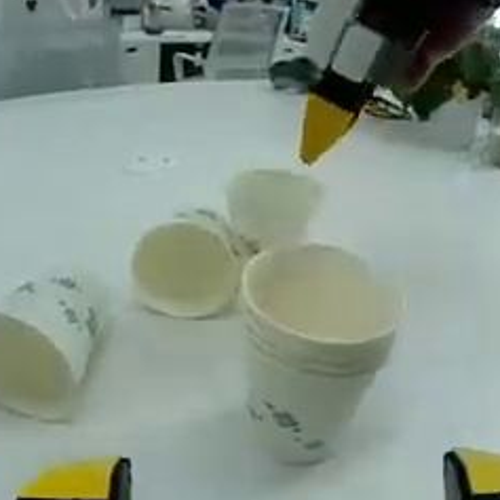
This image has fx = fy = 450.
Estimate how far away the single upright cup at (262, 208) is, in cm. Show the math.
Real span ≈ 6.4 cm
Edge pixels: (226, 208), (317, 208)
Span in the image = 317 − 226 = 91 px
Distance from the camera = focal length × real span / span in the image = 450 × 6.4 / 91 = 31.6 cm
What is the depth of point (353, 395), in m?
0.188
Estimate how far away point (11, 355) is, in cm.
20.2
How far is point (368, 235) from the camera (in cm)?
46.6
